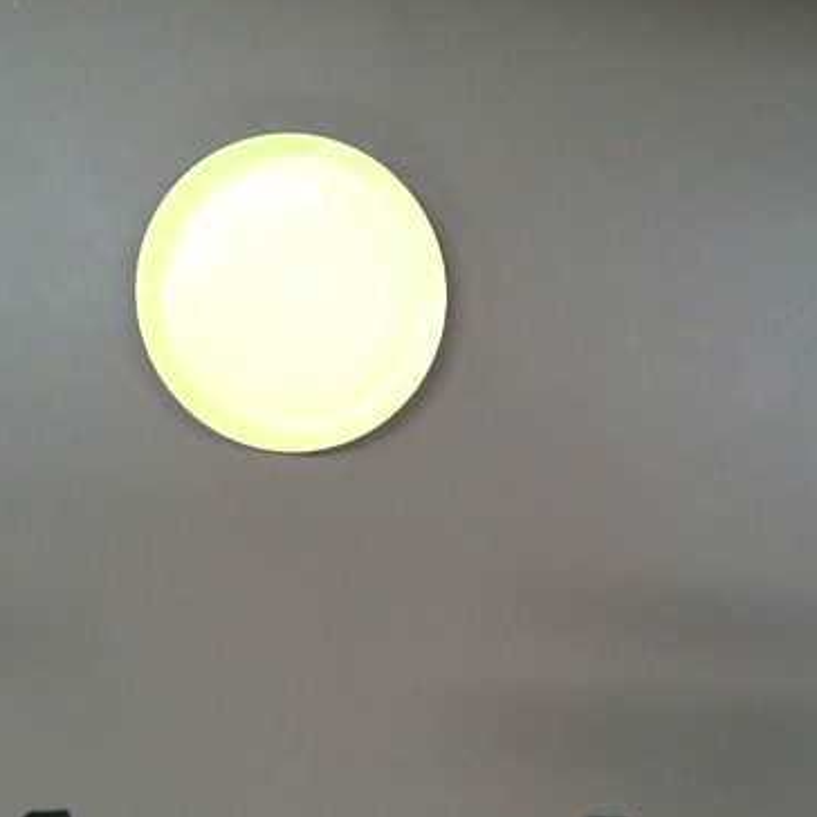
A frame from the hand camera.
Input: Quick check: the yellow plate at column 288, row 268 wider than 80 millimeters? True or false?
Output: true
